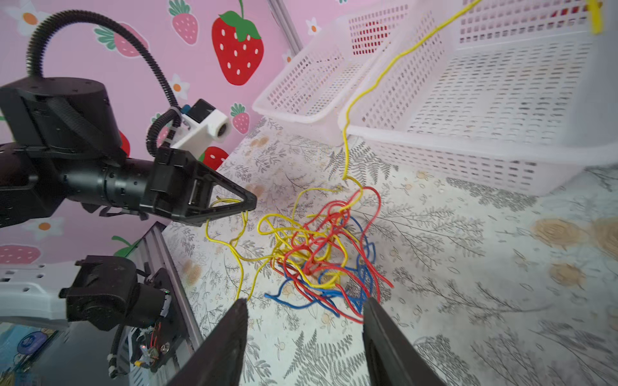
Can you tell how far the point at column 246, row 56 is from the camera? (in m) 0.698 m
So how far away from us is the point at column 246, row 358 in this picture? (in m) 0.290 m
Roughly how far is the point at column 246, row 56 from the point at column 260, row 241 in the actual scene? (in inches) 23.0 in
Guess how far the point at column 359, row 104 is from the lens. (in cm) 31.5 cm
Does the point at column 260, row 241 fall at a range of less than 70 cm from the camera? yes
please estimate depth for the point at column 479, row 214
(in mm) 251 mm
